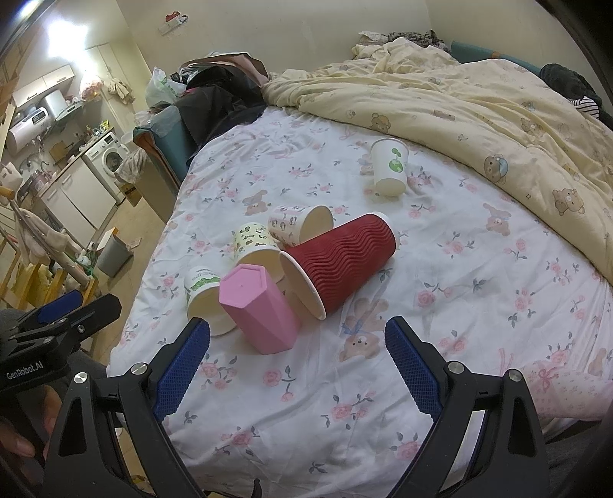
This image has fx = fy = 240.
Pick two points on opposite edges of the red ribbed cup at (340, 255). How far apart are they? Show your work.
True size ~ 7.0 cm
Opposite edges: (328, 231), (357, 289)
Size in pixels = sqrt((357 - 328)**2 + (289 - 231)**2) = 65 px
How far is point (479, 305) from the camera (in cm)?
20.6
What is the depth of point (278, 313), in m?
0.220
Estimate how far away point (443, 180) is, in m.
0.334
